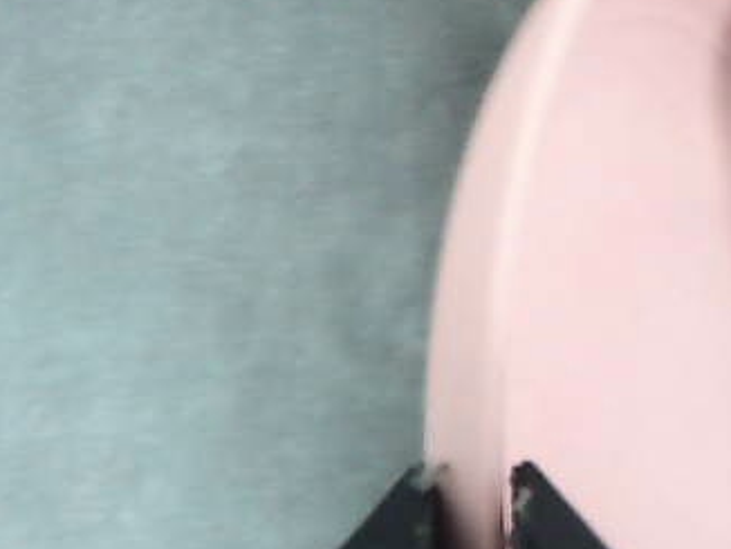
Guess how far the spot at column 653, row 23 is from the lens. Use cm.
About 18.0 centimeters

Guess how far the spot at column 465, row 187 is from the lens. Use cm.
About 12.3 centimeters

Guess how far the spot at column 454, row 516 is from the lens. Use cm.
About 11.2 centimeters

